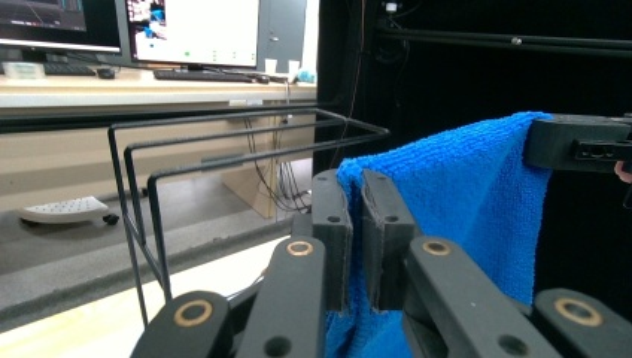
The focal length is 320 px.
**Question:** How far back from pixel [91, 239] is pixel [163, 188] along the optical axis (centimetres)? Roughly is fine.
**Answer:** About 52 centimeters.

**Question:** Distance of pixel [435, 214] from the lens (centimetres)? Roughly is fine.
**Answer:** 14 centimeters, roughly.

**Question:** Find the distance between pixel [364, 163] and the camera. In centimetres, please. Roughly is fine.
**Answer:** Around 11 centimeters.

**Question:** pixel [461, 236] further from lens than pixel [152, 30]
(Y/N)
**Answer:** N

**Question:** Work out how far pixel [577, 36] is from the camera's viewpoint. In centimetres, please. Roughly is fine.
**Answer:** Somewhere near 91 centimeters.

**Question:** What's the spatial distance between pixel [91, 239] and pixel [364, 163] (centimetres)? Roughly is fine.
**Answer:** Best guess: 176 centimeters.

